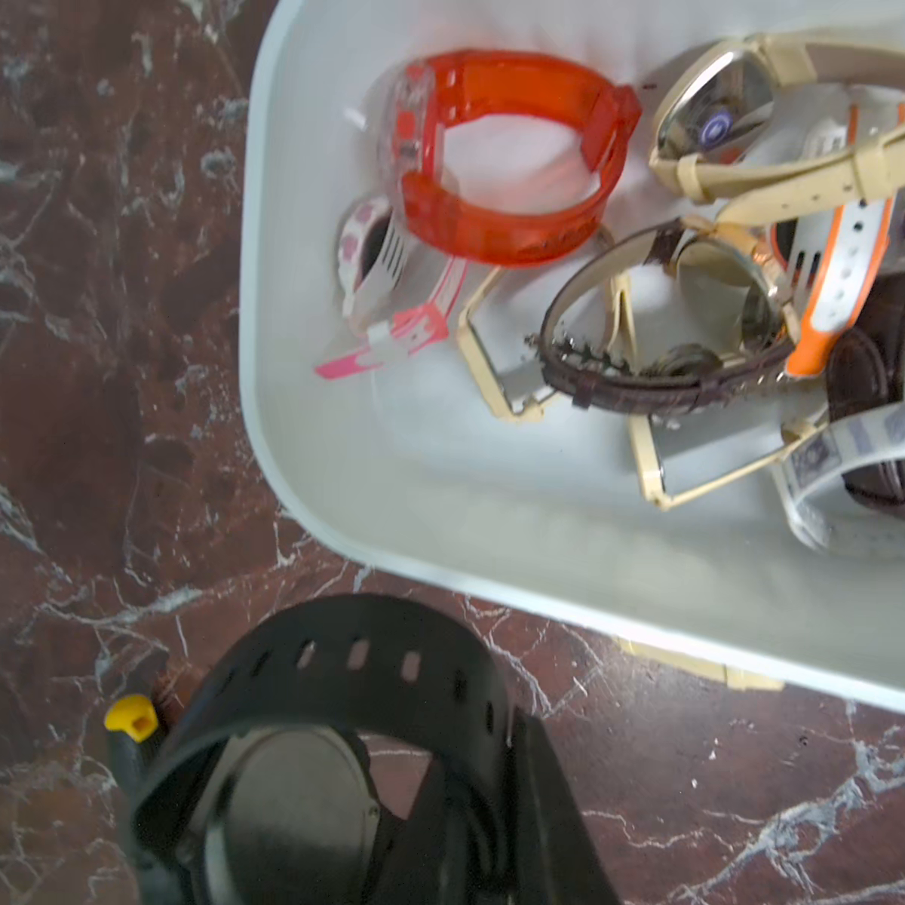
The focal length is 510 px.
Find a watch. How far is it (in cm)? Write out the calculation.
Pixel: (449, 89)
Opposite edges: (476, 260), (528, 53)
Apparent size = sqrt((528 - 476)**2 + (260 - 53)**2) = 213 px
Physical size ~ 6.4 cm
Distance = focal length * physical size / apparent size = 510 * 6.4 / 213 = 15.3 cm
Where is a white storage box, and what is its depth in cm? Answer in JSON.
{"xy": [509, 513], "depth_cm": 18.7}
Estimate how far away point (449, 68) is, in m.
0.159
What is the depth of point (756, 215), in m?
0.138
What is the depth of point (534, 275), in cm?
18.9
